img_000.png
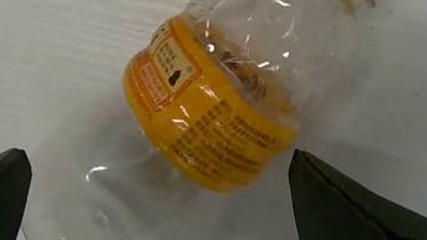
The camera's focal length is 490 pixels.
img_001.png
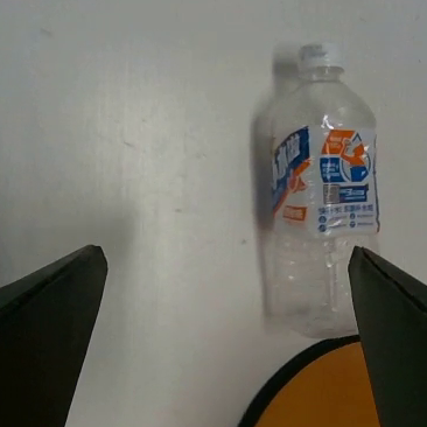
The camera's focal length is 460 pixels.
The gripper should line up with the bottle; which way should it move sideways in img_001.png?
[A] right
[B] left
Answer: [A] right
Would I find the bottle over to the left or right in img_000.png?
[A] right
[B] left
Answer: [B] left
